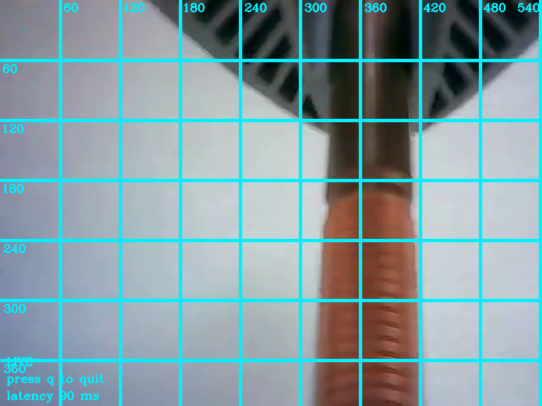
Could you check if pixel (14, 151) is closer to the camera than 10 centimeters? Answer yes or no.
No.
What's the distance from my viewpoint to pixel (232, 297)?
21.3 centimeters.
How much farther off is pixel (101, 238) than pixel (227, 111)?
4.7 centimeters.
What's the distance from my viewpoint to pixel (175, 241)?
20.4 centimeters.
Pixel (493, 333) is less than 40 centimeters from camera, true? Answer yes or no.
Yes.
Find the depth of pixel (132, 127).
17.9 centimeters.
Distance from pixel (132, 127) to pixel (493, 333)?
19.8 centimeters.
